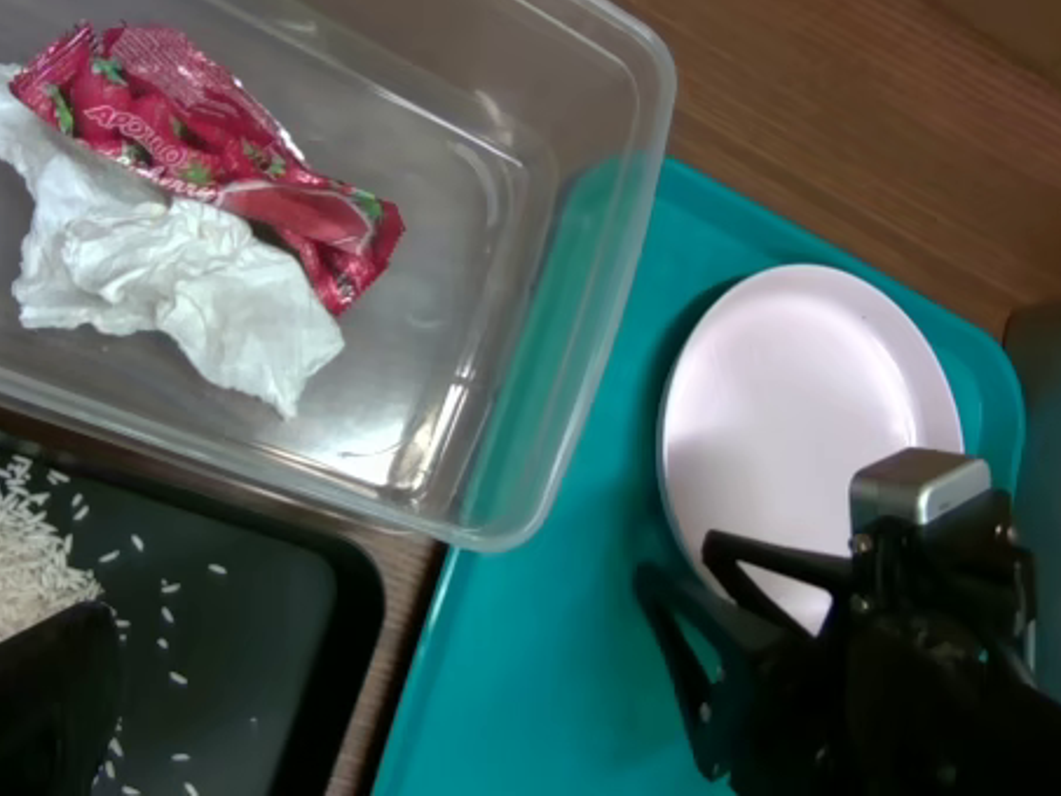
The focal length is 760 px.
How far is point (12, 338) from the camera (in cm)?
27.2
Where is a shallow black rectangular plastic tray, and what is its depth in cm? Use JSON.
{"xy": [270, 635], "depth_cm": 29.1}
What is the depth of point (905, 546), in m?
0.219
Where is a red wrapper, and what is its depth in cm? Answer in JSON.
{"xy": [120, 85], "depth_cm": 25.1}
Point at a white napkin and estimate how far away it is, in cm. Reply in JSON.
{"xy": [146, 261], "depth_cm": 25.7}
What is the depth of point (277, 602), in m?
0.294
